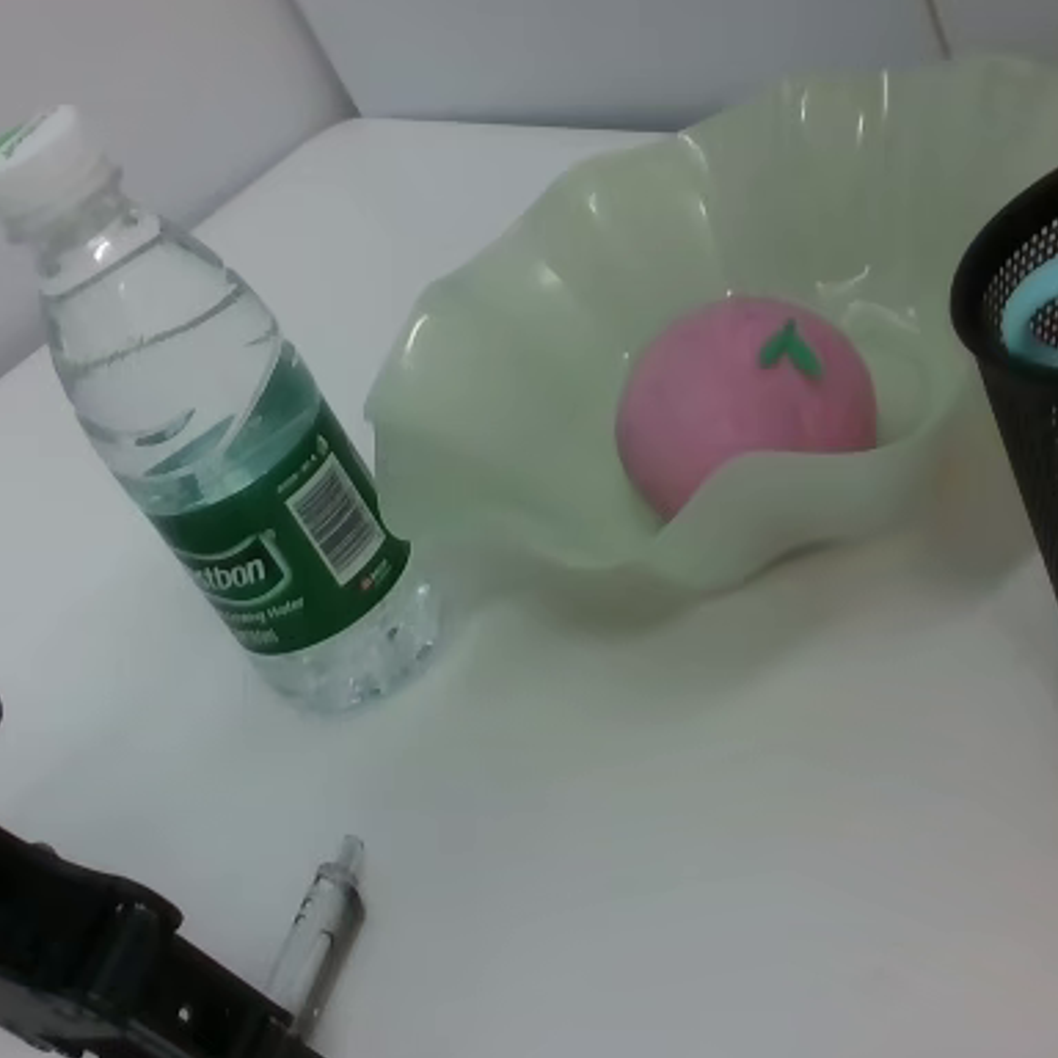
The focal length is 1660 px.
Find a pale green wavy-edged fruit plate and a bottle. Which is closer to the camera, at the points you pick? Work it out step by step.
Pale green wavy-edged fruit plate: at (836, 194), depth ~ 51.4 cm
Bottle: at (199, 406), depth ~ 42.3 cm
Depths: 42.3 < 51.4
Closer: bottle
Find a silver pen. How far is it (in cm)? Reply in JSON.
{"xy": [329, 921], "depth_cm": 40.7}
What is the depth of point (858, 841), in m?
0.359
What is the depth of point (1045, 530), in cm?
31.2
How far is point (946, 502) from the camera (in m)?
0.427
